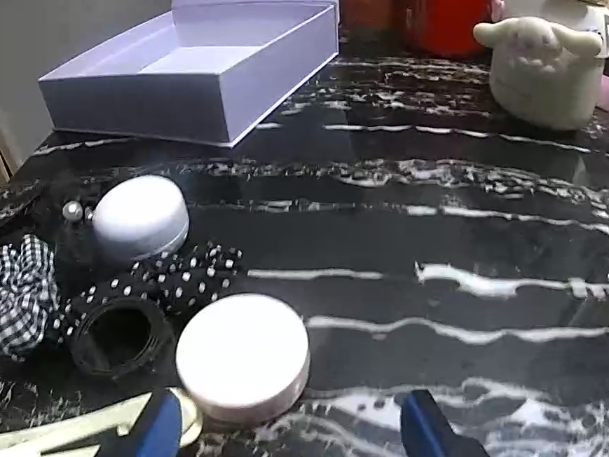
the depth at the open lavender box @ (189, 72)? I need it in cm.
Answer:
26.5 cm.
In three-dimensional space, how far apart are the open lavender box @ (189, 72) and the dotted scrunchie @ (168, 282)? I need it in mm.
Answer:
168 mm.
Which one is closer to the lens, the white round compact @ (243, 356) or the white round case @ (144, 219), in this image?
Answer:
The white round compact.
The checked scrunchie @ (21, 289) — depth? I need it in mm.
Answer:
191 mm.
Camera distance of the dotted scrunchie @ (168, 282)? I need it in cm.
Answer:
18.0 cm.
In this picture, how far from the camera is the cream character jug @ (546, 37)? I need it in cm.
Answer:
22.1 cm.
